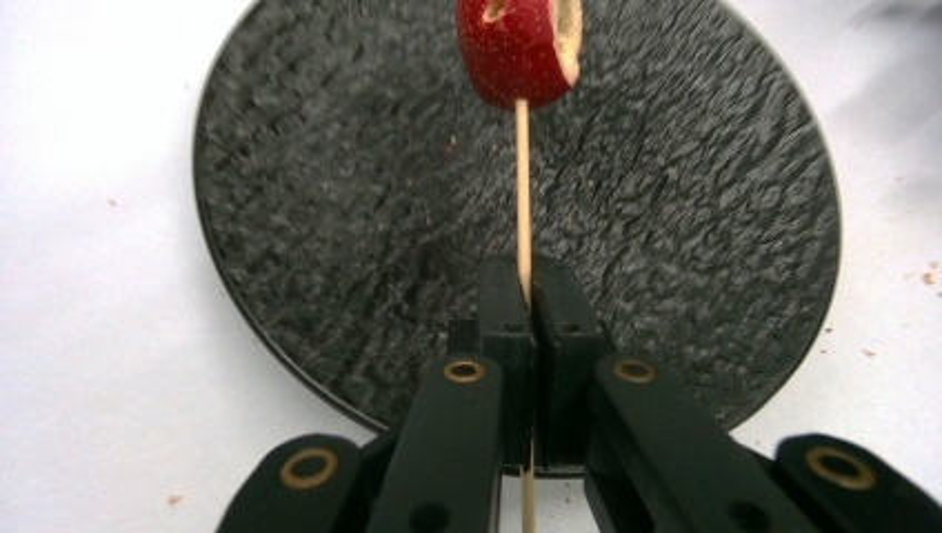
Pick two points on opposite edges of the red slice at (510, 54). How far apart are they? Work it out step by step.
True span ≈ 2.2 cm
Opposite edges: (463, 54), (576, 54)
Span in pixels = 576 − 463 = 113 px
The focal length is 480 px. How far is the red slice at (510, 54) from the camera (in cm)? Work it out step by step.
Distance = focal length × true span / span in pixels = 480 × 2.2 / 113 = 9.3 cm
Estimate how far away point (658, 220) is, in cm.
16.4
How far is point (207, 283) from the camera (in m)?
0.15
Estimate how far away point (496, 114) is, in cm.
17.4
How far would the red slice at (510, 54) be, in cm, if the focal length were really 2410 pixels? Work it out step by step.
Distance = focal length × true span / span in pixels = 2410 × 2.2 / 113 = 46.9 cm
